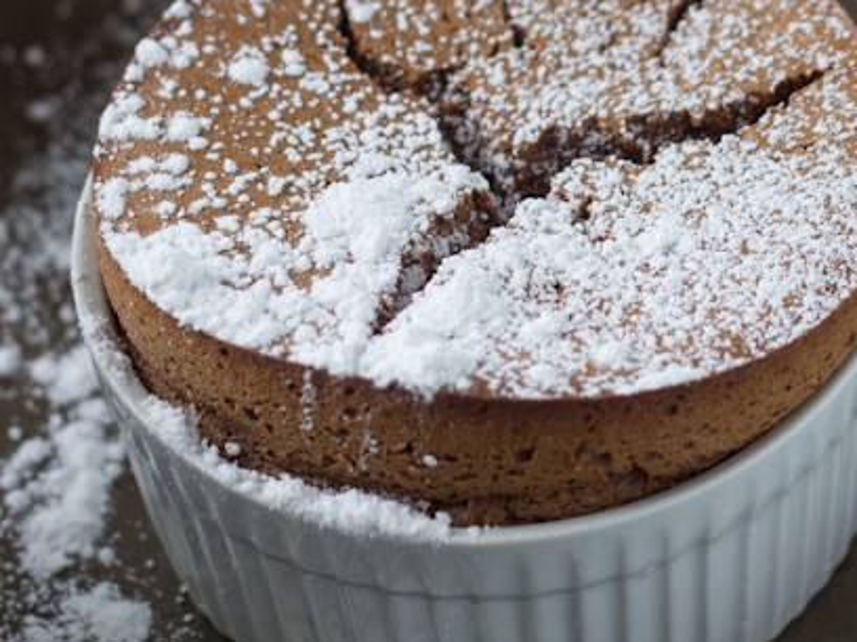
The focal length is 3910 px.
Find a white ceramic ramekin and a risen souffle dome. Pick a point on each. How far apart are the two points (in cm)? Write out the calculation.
White ceramic ramekin: at (503, 586), depth ≈ 41.4 cm
Risen souffle dome: at (498, 204), depth ≈ 43.4 cm
Offset in the image plane ≈ 3.9 cm
Depth offset = 43.4 - 41.4 = 2.0 cm
Total distance = sqrt(offset in the image plane^2 + depth offset^2) = sqrt(3.9^2 + 2.0^2) = 4.4 cm
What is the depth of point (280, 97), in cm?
44.1
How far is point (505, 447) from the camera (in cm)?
40.7
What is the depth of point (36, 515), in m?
0.457
